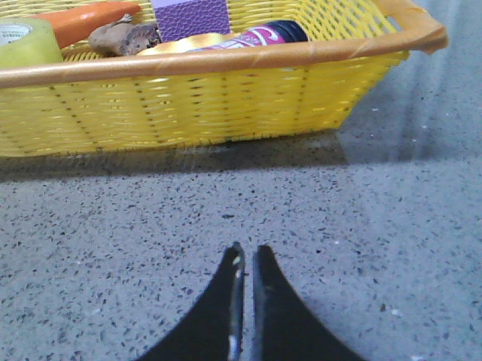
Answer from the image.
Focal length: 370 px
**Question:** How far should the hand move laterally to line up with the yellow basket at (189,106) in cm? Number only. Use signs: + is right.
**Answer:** -2.8

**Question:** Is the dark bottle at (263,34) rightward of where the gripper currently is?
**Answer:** yep

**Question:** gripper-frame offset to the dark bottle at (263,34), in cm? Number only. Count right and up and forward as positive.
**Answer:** (1.4, 7.1, 15.0)

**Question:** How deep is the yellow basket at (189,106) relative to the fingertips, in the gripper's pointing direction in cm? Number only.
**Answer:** 9.5

